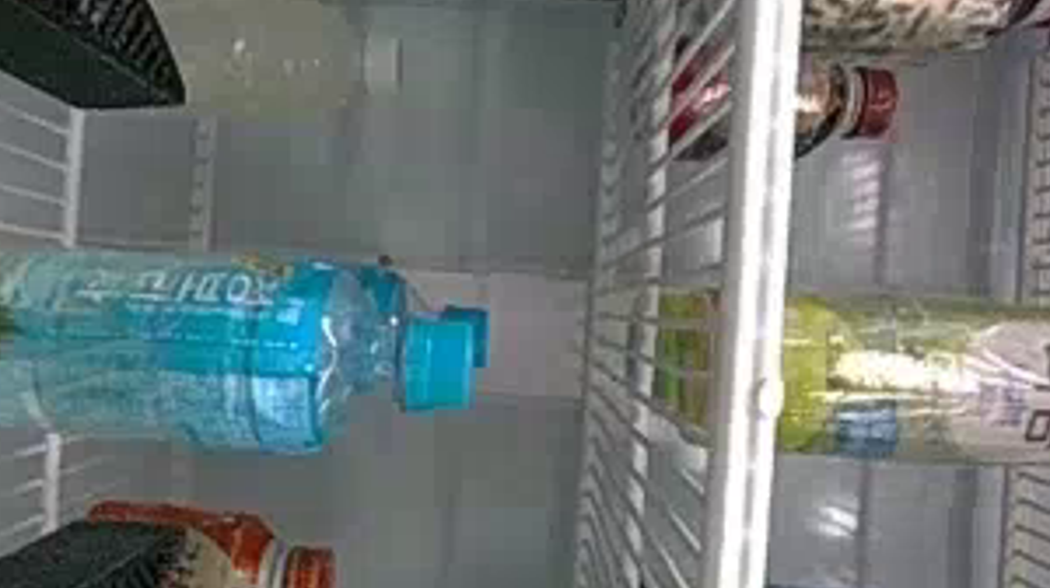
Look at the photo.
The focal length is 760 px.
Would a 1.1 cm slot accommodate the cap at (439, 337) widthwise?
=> no
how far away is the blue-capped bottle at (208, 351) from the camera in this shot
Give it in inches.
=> ~9.0 in
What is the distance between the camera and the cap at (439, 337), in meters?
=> ~0.248 m
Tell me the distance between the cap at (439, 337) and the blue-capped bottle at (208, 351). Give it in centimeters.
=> ~7.2 cm
